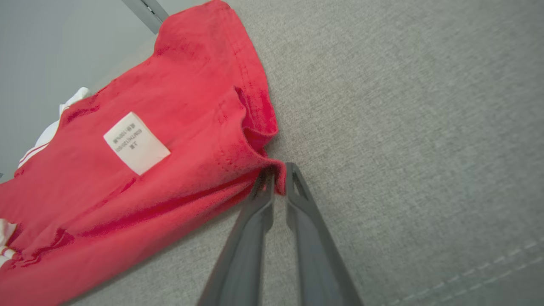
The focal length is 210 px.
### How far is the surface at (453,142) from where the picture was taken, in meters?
0.088 m

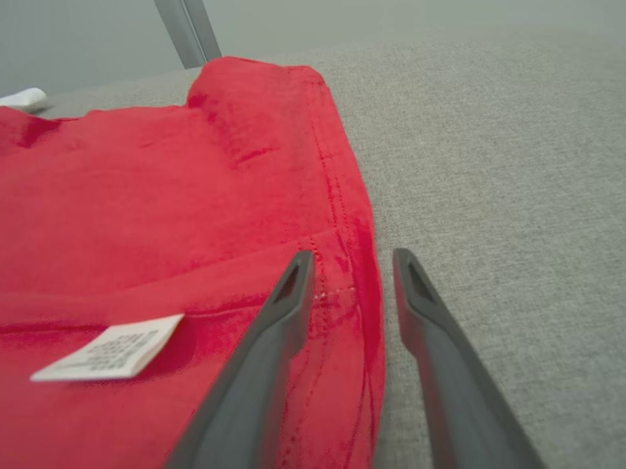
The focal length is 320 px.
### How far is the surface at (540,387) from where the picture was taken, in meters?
0.092 m

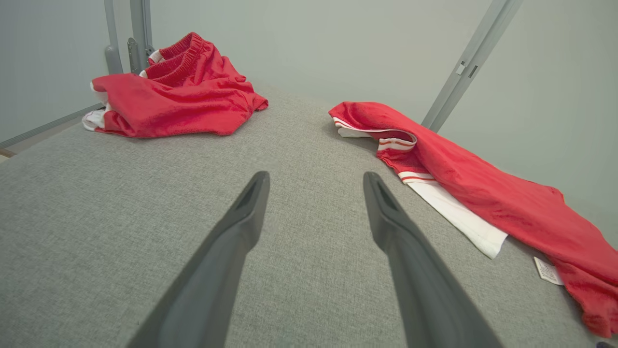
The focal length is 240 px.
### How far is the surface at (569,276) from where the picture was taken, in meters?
0.239 m

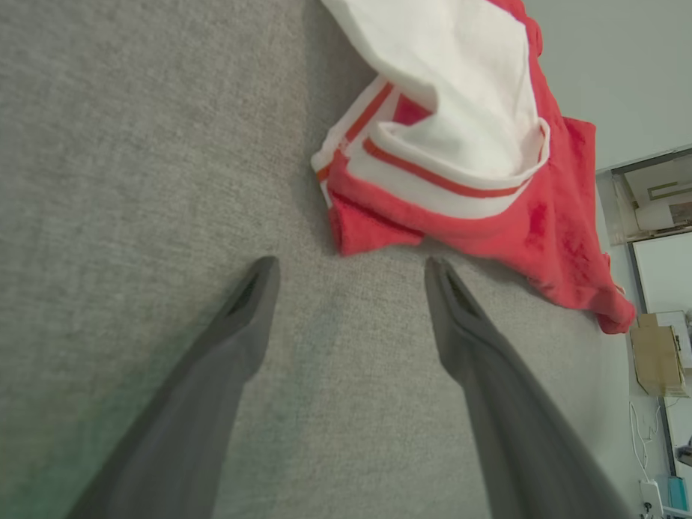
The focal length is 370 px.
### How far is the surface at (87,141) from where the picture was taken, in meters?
0.079 m

